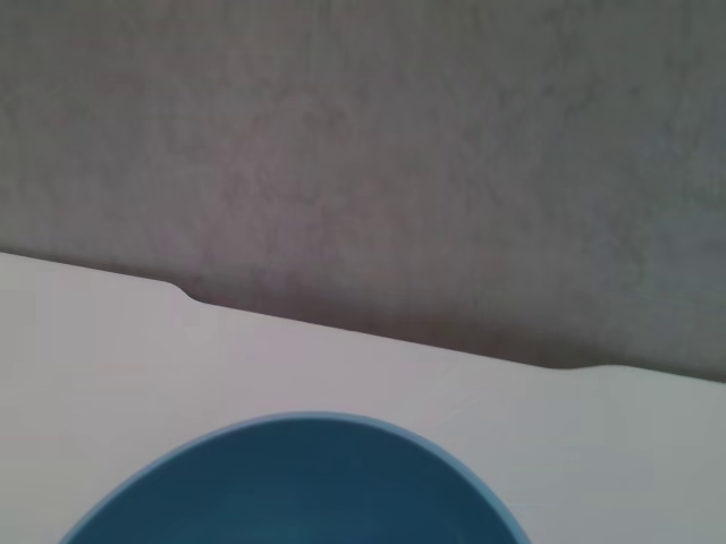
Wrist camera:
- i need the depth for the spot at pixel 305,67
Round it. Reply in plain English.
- Around 0.52 m.
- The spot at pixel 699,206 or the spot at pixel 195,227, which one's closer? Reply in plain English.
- The spot at pixel 699,206 is in front.
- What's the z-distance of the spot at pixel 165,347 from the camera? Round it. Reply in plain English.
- 0.55 m or so.
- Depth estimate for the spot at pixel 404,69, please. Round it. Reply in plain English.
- 0.48 m, roughly.
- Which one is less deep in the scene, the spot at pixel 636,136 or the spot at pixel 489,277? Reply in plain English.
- The spot at pixel 636,136 is nearer the lens.
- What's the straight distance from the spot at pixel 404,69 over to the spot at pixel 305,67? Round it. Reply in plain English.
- Straight line: 0.08 m.
